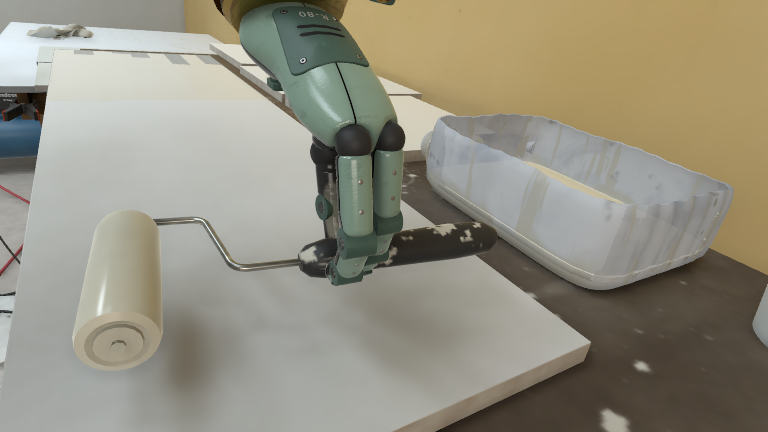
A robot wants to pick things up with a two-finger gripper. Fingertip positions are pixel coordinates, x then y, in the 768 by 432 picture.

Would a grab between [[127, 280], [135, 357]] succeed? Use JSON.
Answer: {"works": false, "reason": "too_narrow"}

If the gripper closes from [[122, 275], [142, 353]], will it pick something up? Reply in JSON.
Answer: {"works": false, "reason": "too_narrow"}

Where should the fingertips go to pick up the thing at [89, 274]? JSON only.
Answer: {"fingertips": [[64, 319], [191, 301]]}

